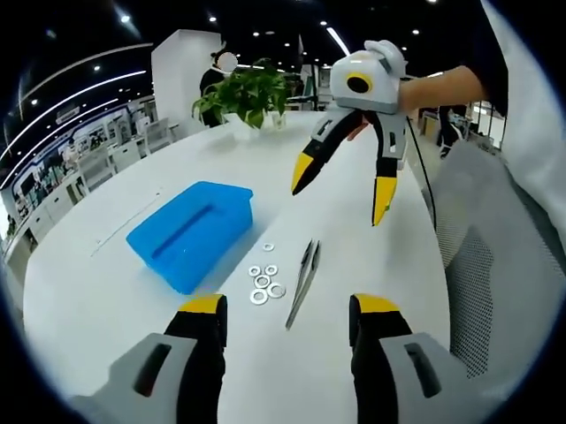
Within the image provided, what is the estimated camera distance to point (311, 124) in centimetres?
97.7

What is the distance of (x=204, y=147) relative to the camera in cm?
70.0

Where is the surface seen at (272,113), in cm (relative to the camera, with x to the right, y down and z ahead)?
(-6.3, -45.3, 76.1)

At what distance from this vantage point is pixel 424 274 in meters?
0.179

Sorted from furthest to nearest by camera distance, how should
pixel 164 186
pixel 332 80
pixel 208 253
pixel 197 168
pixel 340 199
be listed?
pixel 197 168
pixel 164 186
pixel 340 199
pixel 208 253
pixel 332 80

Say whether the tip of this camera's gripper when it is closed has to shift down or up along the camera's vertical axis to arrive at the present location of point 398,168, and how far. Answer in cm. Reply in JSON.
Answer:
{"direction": "up", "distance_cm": 10.5}

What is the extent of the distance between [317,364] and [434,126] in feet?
18.777

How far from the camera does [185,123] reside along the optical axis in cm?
248.1

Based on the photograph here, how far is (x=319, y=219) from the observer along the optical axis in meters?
0.282

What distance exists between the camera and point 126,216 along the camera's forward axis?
315 millimetres

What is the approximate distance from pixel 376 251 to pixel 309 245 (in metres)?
0.090

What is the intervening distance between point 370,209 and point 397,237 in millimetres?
73

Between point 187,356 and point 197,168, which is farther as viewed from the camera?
point 197,168

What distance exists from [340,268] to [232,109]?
1.999 ft

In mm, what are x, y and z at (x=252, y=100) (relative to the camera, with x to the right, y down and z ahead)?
(-120, -397, 562)

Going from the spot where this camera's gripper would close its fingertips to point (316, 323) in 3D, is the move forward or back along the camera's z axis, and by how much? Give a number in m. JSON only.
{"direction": "forward", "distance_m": 0.038}

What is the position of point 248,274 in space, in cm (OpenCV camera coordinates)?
(-4.5, 7.1, 20.6)

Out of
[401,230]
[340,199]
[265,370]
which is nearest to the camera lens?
[265,370]

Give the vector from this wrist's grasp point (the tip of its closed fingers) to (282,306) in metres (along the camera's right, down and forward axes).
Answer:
(-0.008, 0.036, 0.056)

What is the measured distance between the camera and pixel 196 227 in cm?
27.5

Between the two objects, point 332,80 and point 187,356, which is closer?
point 187,356

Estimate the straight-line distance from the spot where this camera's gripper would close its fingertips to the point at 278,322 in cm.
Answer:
6.3

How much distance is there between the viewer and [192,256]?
0.176 meters

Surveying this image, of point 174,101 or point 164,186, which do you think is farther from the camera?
point 174,101

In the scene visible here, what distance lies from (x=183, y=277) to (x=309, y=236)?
6.67 inches

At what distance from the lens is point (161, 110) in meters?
2.490

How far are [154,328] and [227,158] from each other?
507 mm
